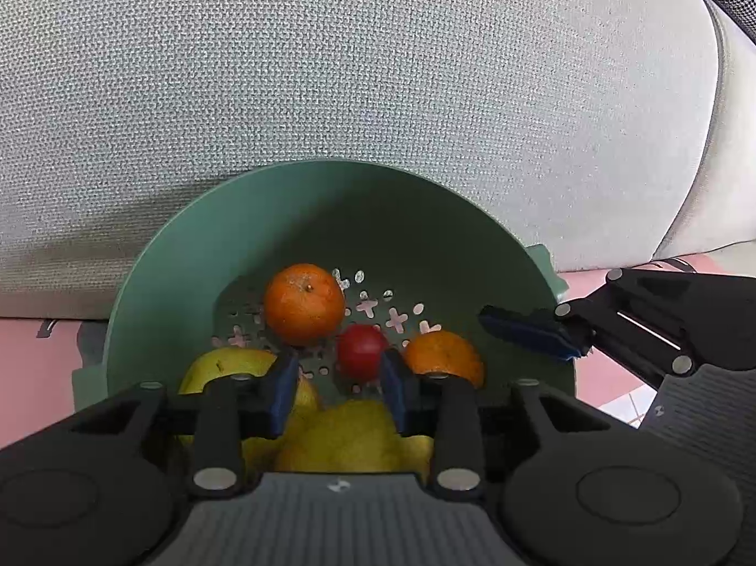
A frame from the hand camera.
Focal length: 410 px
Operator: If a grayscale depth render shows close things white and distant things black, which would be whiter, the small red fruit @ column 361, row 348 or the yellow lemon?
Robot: the yellow lemon
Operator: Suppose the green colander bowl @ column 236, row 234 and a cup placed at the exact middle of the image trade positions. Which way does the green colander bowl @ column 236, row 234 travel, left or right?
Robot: right
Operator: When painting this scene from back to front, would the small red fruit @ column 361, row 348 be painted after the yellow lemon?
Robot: no
